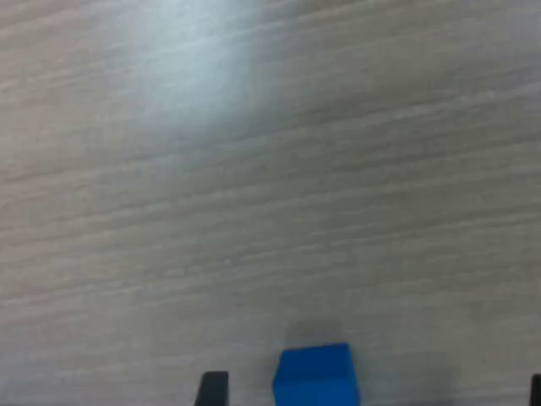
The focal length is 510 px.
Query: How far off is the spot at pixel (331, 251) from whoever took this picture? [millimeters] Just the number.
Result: 185
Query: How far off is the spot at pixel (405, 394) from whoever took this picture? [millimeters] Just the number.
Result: 190
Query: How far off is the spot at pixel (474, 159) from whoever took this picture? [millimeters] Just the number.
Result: 172
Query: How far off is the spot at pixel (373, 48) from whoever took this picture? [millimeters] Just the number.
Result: 172
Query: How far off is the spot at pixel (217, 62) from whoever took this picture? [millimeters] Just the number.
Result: 180
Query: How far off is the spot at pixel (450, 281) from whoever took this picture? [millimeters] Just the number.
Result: 180
